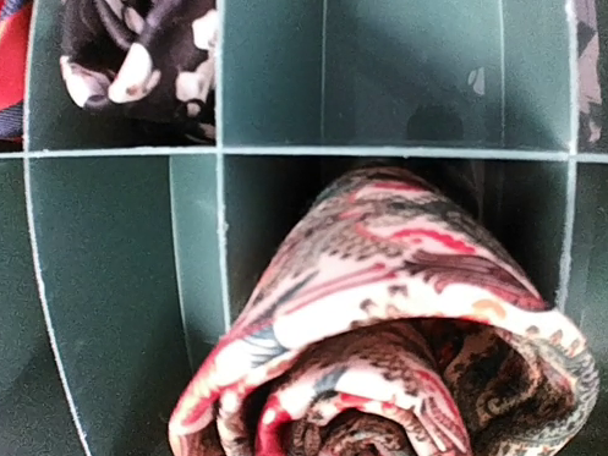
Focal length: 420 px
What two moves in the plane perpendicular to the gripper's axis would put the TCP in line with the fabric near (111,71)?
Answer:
Left: 6.0 centimeters / up: 7.7 centimeters.
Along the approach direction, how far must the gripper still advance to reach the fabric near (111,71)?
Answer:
2.3 centimeters.
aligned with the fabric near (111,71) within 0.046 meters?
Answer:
No.
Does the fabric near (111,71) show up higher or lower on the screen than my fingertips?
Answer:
Higher.
